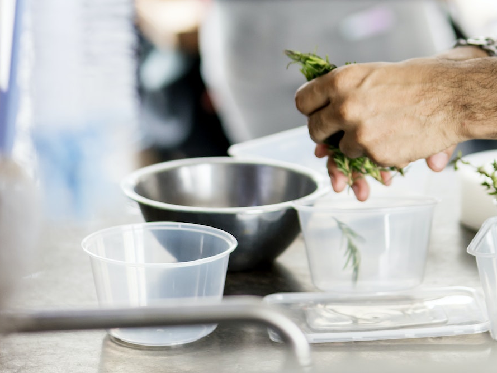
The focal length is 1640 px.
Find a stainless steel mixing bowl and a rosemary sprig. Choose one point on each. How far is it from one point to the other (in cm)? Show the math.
Stainless steel mixing bowl: at (229, 200), depth ~ 146.3 cm
Rosemary sprig: at (336, 155), depth ~ 135.9 cm
Gap across the image ~ 10.7 cm
Depth gap = 146.3 - 135.9 = 10.4 cm
Total distance = sqrt(gap across the image**2 + depth gap**2) = sqrt(10.7**2 + 10.4**2) = 14.9 cm
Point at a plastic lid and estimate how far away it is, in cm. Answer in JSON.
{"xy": [383, 314], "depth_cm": 128.4}
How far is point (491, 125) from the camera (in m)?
1.29
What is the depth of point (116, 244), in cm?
129.7
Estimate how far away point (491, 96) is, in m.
1.28
